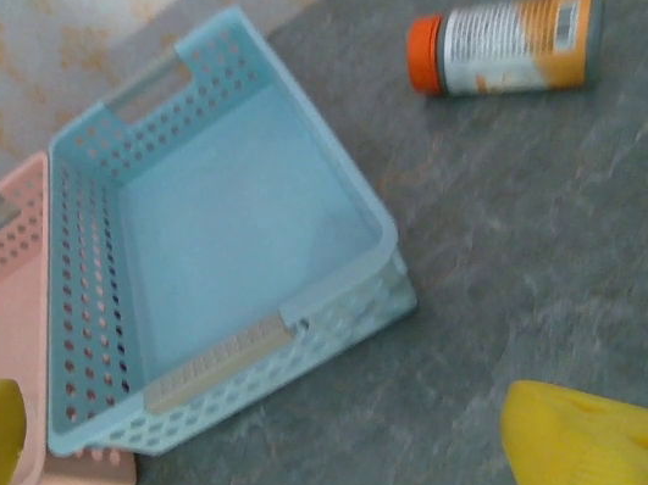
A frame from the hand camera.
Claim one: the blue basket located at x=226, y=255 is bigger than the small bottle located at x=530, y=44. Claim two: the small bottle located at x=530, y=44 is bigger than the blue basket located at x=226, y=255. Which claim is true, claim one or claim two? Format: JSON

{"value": "claim one"}

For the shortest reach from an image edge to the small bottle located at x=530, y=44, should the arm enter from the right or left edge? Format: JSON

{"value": "right"}

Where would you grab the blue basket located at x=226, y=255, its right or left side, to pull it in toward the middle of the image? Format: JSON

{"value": "right"}

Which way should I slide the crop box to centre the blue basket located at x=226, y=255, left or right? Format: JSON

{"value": "left"}

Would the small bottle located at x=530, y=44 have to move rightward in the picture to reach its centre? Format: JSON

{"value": "no"}

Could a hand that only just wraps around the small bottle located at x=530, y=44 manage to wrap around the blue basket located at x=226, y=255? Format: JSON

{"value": "no"}

